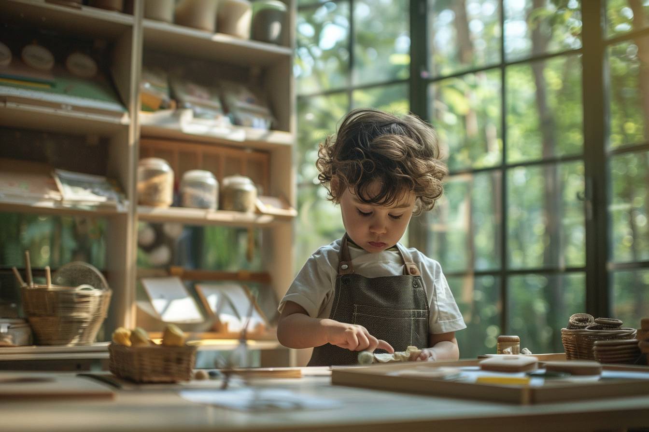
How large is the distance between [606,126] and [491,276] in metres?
0.72

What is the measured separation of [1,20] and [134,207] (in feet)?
2.81

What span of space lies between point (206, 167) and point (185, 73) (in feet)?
1.38

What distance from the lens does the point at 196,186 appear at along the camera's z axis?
8.68 feet

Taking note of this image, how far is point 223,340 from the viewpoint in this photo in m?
2.60

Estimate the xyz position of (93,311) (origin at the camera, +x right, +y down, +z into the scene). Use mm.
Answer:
(-774, 321, 2277)

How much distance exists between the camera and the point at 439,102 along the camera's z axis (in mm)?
2953

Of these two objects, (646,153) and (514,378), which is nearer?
(514,378)

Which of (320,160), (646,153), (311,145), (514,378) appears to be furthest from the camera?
(311,145)

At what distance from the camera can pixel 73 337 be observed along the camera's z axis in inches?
88.6

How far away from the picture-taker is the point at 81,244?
8.78 ft

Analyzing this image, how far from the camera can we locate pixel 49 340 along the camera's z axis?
222 cm

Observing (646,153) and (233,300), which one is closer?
(646,153)

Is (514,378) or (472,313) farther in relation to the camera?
(472,313)

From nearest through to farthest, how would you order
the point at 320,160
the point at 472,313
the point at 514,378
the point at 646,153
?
1. the point at 514,378
2. the point at 320,160
3. the point at 646,153
4. the point at 472,313

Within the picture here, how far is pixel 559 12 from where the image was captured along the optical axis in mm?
2584

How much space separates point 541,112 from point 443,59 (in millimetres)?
538

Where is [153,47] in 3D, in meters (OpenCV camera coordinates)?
(-0.72, -0.71, 2.85)

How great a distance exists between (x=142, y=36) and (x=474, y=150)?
1.41m

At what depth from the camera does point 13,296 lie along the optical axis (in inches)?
97.0

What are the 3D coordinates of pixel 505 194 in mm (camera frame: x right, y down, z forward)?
(714, -87, 2678)

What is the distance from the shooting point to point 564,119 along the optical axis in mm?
2561

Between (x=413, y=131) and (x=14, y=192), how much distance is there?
1.40 m
